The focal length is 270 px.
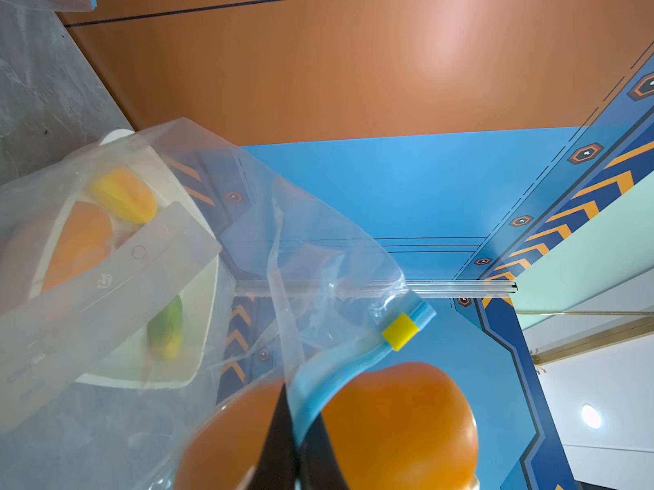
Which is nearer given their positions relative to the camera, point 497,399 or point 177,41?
point 177,41

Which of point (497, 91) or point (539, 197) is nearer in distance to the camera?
point (497, 91)

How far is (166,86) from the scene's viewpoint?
403mm

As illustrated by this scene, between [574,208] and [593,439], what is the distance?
2172 mm

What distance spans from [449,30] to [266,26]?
0.234 m

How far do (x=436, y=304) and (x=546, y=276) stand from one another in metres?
0.485

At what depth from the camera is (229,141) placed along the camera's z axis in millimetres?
489

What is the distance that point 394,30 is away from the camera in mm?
359

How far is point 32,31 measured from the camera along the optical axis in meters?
0.269

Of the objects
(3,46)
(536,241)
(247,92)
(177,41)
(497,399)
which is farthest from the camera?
(497,399)

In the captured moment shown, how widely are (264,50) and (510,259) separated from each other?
82.8cm

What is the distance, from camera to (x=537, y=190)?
61.4 cm

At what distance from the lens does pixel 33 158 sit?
10.62 inches

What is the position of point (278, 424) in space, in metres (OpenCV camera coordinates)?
(-0.013, 0.045, 0.072)

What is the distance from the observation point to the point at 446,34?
0.367 metres

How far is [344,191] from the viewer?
2.013ft

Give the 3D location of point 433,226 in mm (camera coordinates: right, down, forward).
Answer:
(262, -45, 723)
